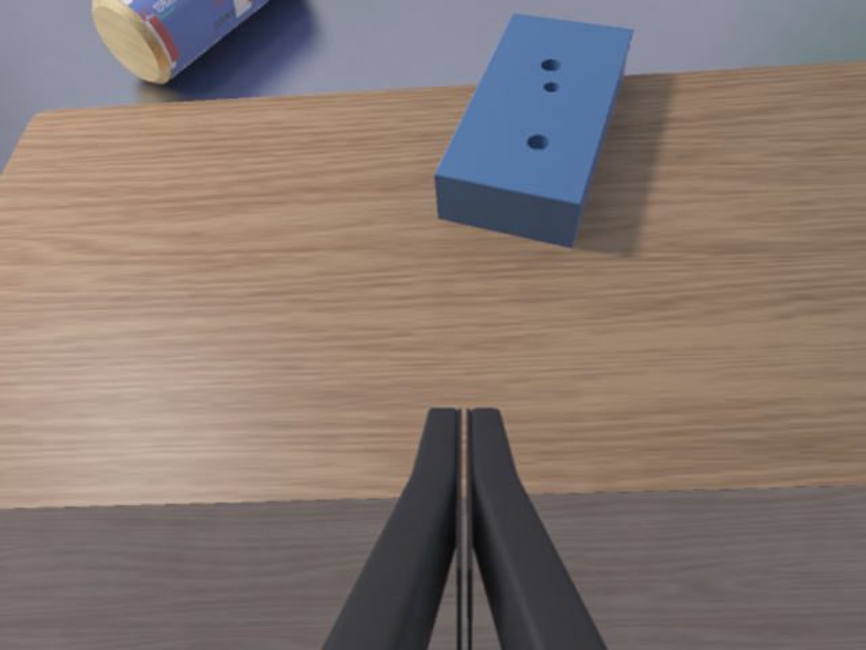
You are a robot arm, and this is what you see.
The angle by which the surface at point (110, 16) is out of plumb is 1°.
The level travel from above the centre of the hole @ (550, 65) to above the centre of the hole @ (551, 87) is 1.7 centimetres.
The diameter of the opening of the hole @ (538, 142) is 1.0 centimetres.
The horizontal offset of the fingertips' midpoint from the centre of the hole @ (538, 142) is 17.9 centimetres.
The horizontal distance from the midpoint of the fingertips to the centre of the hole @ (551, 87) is 21.9 centimetres.
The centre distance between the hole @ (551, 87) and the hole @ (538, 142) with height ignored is 4.0 centimetres.
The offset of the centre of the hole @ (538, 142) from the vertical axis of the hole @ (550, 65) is 5.7 centimetres.
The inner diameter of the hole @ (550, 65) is 1.0 centimetres.
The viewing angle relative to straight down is 33°.
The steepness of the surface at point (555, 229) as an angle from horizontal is 90°.
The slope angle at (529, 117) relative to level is 0°.
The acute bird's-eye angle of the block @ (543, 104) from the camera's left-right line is 70°.
